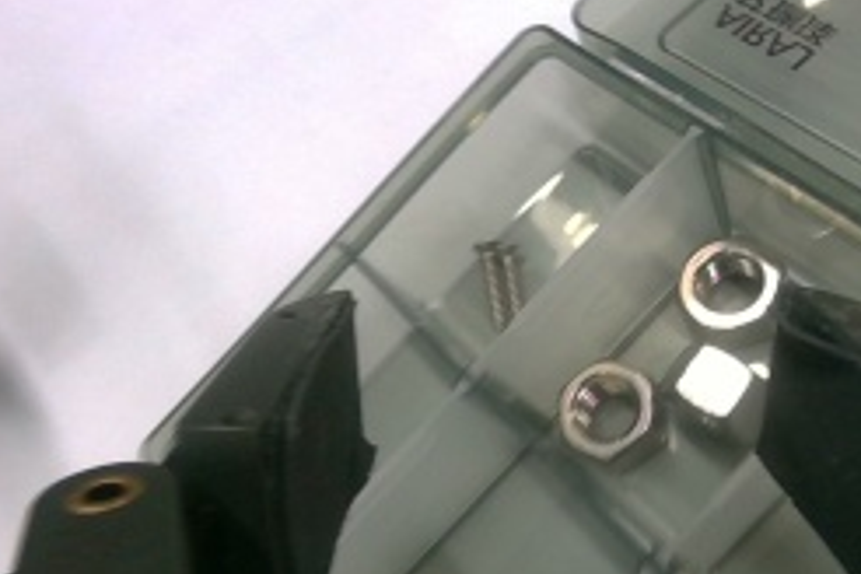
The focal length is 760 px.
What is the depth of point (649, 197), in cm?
14.4
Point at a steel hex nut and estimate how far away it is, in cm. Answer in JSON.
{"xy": [715, 383], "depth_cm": 15.8}
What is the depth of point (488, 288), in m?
0.194
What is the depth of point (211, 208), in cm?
24.6
